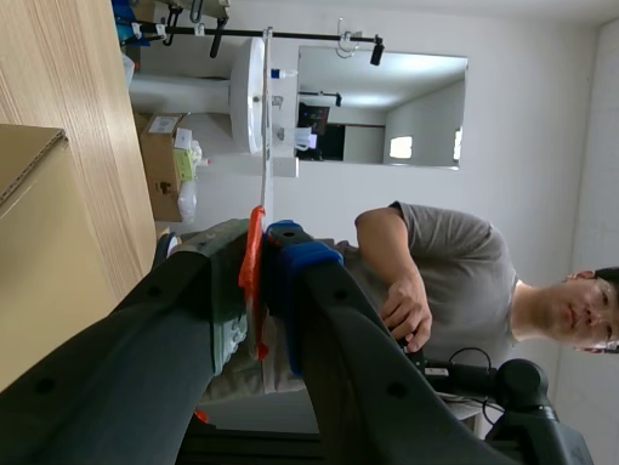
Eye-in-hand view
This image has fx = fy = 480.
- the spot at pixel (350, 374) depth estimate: 0.2 ft.
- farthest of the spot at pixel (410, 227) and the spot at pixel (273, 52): The spot at pixel (273, 52).
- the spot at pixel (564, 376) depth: 7.6 ft.
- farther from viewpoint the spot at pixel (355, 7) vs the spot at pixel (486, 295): The spot at pixel (355, 7).
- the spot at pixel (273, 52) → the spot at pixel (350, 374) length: 7.6 ft.
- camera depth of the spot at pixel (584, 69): 7.1 ft.
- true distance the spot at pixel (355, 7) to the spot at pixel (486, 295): 5.4 ft.
